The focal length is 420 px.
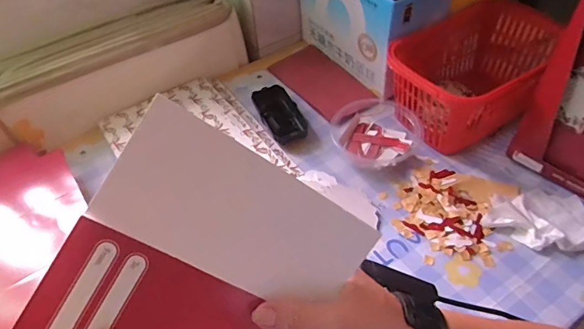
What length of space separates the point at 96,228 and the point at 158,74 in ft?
1.409

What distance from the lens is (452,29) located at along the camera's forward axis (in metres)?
0.621

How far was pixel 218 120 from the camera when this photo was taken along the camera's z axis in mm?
617

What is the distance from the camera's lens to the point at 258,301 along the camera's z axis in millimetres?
298

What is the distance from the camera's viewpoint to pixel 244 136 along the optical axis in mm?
594

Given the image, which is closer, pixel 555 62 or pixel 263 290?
pixel 263 290

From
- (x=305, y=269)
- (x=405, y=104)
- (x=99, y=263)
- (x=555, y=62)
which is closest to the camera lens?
(x=99, y=263)

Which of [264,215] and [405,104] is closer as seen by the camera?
[264,215]

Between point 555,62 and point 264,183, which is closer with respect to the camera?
point 264,183

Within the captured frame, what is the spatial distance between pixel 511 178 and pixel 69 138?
61.1 centimetres

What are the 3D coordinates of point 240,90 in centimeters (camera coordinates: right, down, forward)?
(-8.5, -12.2, 69.3)

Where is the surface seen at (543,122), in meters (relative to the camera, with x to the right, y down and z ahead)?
(0.291, -0.048, 0.488)

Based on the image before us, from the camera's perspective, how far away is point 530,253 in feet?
1.508

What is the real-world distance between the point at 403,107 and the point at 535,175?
0.185 metres

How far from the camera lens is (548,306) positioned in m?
0.419

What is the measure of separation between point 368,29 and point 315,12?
5.24 inches

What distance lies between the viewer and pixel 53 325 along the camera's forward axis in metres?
0.253

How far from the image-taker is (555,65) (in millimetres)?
437

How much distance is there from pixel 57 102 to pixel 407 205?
19.13 inches

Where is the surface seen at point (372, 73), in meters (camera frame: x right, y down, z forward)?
(0.122, -0.137, 0.637)

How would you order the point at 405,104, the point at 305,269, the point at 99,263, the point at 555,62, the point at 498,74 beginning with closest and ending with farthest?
the point at 99,263, the point at 305,269, the point at 555,62, the point at 405,104, the point at 498,74

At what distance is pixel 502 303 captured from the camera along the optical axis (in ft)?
1.400

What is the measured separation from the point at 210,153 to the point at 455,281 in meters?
0.313
